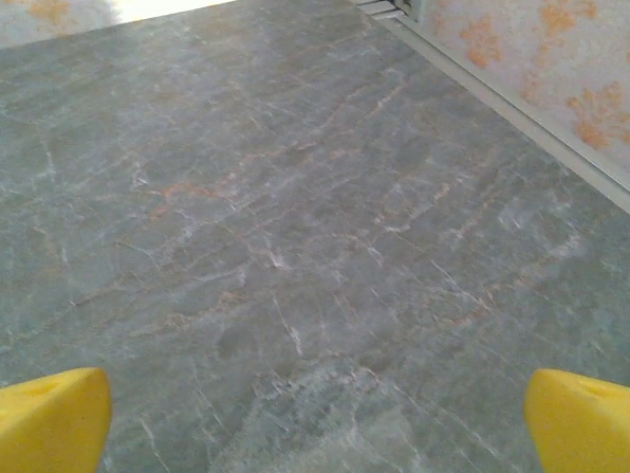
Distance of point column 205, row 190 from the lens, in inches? 9.0
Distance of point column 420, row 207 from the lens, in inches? 8.4
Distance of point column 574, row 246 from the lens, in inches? 7.6
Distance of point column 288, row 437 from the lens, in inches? 5.6
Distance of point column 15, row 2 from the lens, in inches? 14.0
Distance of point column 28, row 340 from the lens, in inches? 6.8
